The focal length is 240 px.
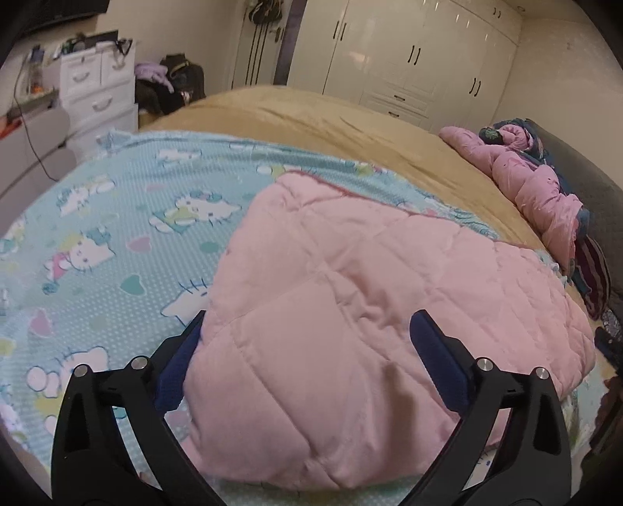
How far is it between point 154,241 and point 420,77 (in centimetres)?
278.7

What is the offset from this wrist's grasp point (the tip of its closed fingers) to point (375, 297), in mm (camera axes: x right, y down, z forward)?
(42, -2, 21)

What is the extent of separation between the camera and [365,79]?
2017mm

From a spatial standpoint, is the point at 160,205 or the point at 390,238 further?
the point at 160,205

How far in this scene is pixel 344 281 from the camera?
0.157 metres

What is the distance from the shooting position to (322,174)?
452 mm

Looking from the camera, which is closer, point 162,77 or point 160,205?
point 160,205

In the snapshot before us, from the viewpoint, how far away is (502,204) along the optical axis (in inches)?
30.64

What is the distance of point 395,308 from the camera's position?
0.477ft

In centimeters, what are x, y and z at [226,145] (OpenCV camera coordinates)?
(-18.5, -22.3, 46.8)

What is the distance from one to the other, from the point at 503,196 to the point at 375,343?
4.131ft

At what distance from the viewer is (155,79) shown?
0.998 m

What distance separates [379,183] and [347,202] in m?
0.280

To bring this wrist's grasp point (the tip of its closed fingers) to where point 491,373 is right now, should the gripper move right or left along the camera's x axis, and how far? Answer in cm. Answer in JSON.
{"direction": "right", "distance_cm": 6.1}

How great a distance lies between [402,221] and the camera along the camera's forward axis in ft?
0.811

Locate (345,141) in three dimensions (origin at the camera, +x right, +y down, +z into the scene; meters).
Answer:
(0.103, -0.322, 0.669)

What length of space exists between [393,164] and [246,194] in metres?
0.456

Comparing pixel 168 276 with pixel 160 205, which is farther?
pixel 160 205

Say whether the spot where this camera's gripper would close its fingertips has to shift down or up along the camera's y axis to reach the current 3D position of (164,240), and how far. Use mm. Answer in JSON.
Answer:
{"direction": "up", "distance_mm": 44}

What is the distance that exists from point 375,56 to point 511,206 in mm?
2051

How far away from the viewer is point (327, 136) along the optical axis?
2.144 feet

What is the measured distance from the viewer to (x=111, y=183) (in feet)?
0.962

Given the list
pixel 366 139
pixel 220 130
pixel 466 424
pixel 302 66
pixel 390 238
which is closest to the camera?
pixel 466 424

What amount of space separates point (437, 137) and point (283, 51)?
188.9 centimetres

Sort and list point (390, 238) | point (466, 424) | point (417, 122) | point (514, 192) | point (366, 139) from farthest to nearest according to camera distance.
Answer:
point (417, 122) → point (514, 192) → point (366, 139) → point (390, 238) → point (466, 424)

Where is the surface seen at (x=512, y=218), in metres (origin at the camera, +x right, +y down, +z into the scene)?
(0.796, -0.118, 0.697)

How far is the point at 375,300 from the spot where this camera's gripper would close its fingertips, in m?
0.046
